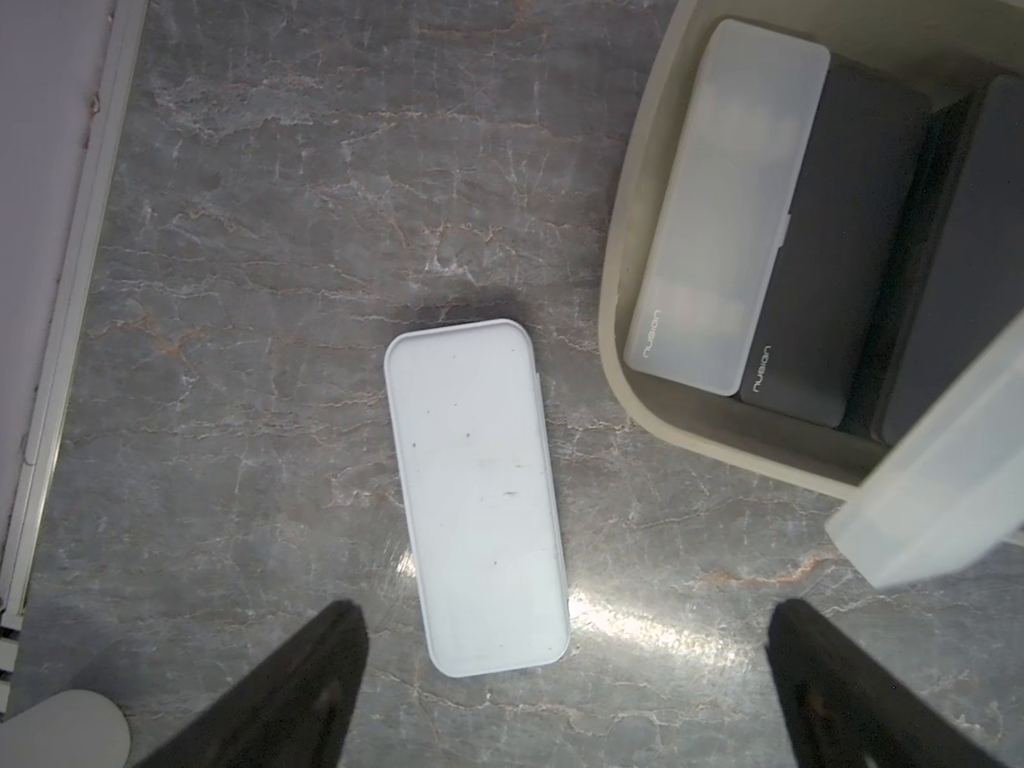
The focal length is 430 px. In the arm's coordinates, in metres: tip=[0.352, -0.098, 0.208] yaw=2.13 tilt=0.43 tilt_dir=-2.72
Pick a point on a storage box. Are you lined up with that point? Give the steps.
Storage box: pixel (939, 43)
Where the gripper would land: (540, 455)
Error right in the image ~ 0.238 m
Error up in the image ~ 0.229 m
Image right, in the arm's axes = (cos(yaw), sin(yaw)) = (cos(2.13), sin(2.13)) = (-0.531, 0.848)
Image up, in the arm's axes = (-sin(yaw), cos(yaw)) = (-0.848, -0.531)
Move = error right * image right + error up * image up = 0.238 * (-0.531, 0.848) + 0.229 * (-0.848, -0.531) = (-0.321, 0.080) m
Target = tip + move = (0.352, -0.098) + (-0.321, 0.080) = (0.031, -0.018) m
Distance to move = sqrt((-0.321)**2 + 0.080**2) = 0.331 m
Lined up (within 0.02 m)? 0.331 >= 0.02, so no
